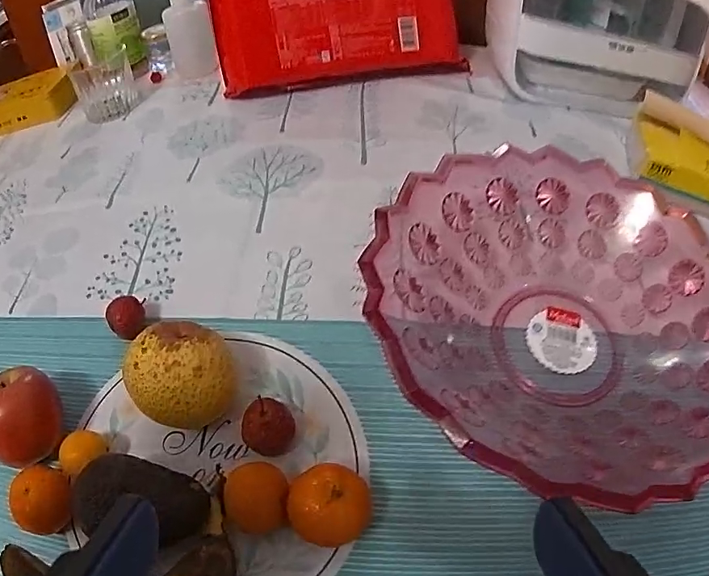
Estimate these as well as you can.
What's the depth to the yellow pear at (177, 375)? 0.256 meters
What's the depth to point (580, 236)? 0.356 meters
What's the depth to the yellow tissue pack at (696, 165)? 0.388 meters
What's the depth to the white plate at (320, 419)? 0.295 meters
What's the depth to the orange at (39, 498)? 0.229 meters
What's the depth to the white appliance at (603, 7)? 0.428 meters
